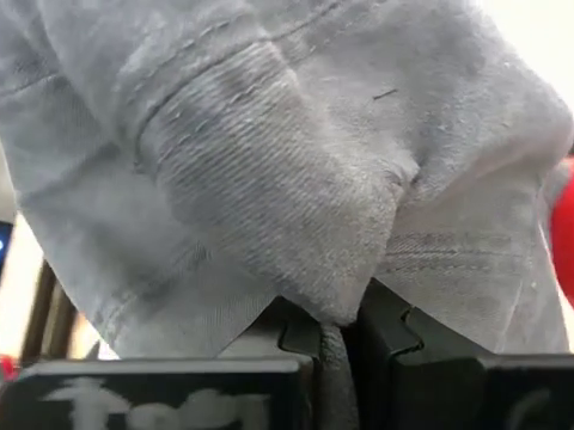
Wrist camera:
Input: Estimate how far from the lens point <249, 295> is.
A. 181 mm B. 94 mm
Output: B.
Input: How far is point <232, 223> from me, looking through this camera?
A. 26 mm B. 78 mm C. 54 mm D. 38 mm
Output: B.
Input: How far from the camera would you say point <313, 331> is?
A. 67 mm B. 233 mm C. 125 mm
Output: A.
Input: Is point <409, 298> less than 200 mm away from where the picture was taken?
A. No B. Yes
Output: B.
